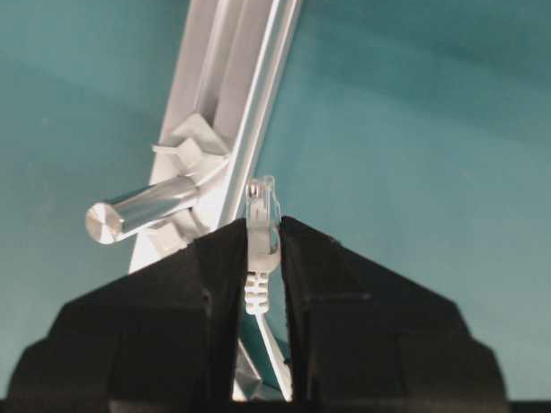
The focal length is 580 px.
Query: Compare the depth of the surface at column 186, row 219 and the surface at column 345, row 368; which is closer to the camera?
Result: the surface at column 345, row 368
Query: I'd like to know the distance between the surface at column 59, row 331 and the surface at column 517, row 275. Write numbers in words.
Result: seventeen centimetres
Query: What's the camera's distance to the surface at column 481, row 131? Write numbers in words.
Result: twenty centimetres
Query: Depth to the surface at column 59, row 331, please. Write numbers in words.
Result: eight centimetres
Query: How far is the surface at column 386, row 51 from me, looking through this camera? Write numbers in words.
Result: twenty-one centimetres
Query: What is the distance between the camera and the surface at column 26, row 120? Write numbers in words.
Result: twenty-seven centimetres
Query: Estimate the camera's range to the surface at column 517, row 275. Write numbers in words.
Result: twenty-one centimetres
